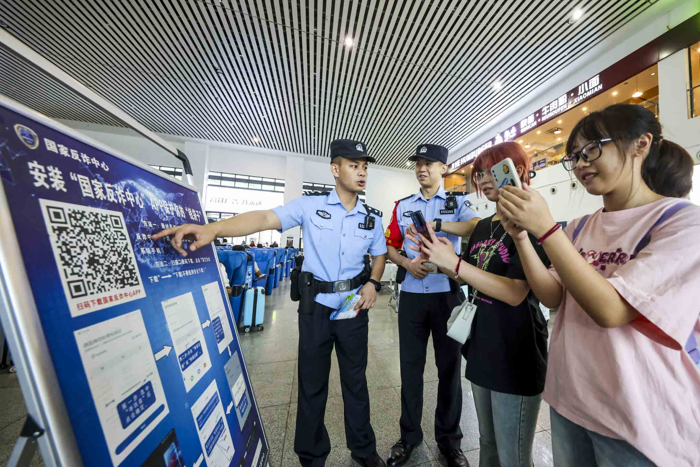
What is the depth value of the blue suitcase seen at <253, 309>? Around 10.2ft.
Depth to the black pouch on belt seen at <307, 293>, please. Around 4.5ft.
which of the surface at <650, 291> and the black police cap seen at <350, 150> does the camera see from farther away The black police cap seen at <350, 150>.
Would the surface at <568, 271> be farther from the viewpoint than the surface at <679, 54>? No.
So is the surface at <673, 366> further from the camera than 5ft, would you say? No.
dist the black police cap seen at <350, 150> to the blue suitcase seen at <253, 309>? Around 7.2ft.
